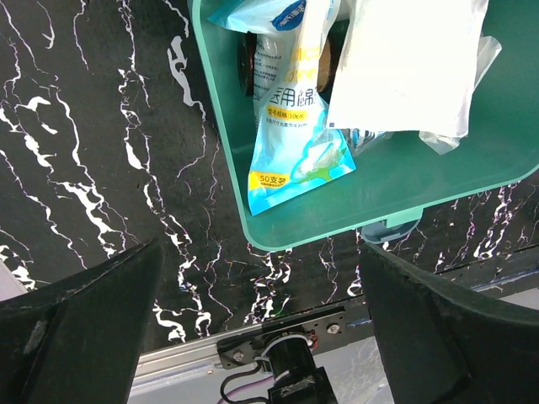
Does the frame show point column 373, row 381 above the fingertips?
No
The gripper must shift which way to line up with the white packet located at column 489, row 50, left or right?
Right
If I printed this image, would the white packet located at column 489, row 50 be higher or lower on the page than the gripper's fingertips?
Higher
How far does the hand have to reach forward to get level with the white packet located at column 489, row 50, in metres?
0.115 metres
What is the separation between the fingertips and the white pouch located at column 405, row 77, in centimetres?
14.0 centimetres
